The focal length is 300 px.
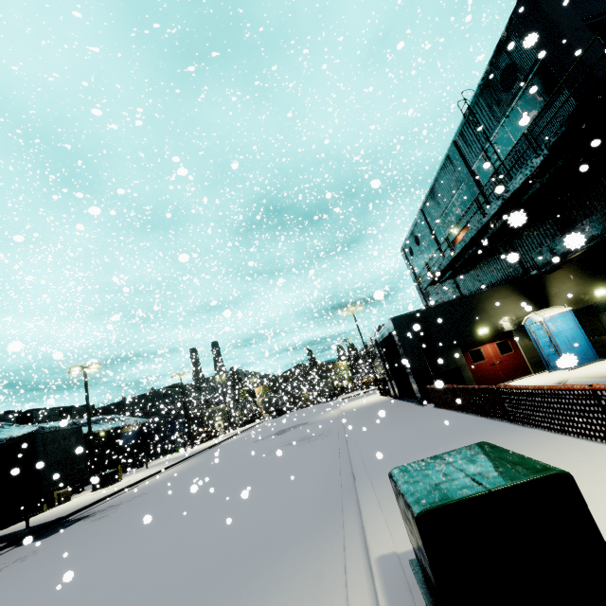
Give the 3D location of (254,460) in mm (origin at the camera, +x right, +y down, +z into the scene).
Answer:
(-2686, 8683, 16688)

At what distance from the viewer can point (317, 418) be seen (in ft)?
99.3

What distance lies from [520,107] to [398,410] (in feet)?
54.0

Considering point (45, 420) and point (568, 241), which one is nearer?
point (568, 241)

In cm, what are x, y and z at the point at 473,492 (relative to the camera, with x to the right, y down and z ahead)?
(142, 158, 252)

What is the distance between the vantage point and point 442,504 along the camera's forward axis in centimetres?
250

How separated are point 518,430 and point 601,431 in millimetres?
2235

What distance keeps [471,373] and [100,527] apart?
1822 centimetres

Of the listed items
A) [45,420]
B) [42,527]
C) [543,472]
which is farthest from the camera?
[45,420]

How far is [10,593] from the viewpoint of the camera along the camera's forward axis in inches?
302

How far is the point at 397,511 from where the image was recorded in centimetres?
507

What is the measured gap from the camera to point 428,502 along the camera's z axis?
260 centimetres

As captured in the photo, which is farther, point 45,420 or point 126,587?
point 45,420

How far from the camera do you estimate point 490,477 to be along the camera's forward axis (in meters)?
2.71

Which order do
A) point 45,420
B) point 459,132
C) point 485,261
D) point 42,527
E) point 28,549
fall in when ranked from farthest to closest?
point 45,420 > point 485,261 > point 459,132 > point 42,527 > point 28,549

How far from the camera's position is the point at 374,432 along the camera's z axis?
12.7 metres

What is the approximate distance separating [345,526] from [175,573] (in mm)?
3523

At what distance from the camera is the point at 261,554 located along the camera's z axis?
5633 mm

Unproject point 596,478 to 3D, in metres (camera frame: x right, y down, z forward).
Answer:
(4.12, 2.47, 4.26)

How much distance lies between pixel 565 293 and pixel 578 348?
9.23 ft

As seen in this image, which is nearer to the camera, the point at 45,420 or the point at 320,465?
the point at 320,465

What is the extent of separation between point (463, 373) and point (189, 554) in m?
14.9

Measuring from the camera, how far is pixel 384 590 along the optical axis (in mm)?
3279
